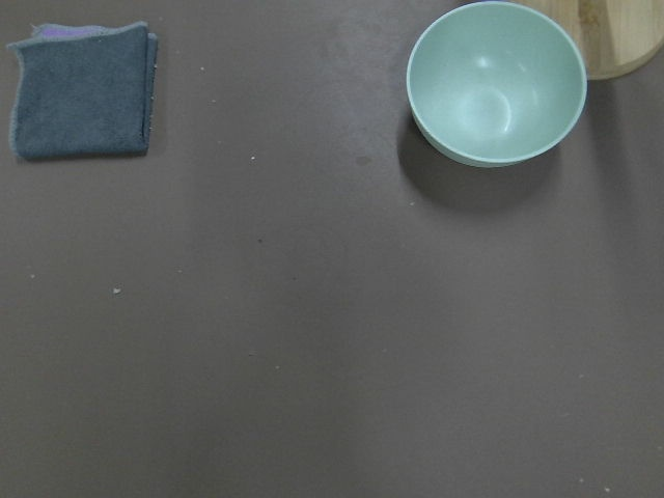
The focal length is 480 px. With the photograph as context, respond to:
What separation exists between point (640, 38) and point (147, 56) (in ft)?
1.43

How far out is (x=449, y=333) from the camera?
38.3 centimetres

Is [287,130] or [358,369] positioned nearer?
[358,369]

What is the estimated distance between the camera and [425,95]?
39.1cm

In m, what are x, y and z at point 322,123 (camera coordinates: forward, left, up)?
(0.424, 0.010, 0.109)

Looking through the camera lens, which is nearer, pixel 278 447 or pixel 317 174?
pixel 278 447

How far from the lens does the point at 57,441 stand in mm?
386

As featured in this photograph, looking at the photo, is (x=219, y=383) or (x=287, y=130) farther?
(x=287, y=130)

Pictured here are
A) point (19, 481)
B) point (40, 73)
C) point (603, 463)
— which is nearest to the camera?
point (603, 463)

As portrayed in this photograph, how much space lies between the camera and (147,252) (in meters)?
0.41

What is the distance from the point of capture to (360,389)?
37.8 cm

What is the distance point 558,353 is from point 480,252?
98 mm

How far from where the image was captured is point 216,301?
39.9 cm

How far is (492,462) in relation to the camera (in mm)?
362

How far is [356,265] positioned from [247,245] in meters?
0.09

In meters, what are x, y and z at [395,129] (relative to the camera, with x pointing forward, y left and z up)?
(0.419, -0.055, 0.103)

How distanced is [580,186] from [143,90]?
388mm

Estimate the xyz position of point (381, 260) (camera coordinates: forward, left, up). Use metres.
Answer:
(0.397, -0.040, -0.011)

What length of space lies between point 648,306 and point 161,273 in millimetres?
397

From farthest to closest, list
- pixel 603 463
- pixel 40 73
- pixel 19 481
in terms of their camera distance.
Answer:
pixel 40 73, pixel 19 481, pixel 603 463

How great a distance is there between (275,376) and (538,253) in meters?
0.23

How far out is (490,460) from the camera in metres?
0.36

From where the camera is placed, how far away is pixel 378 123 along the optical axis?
1.381 feet
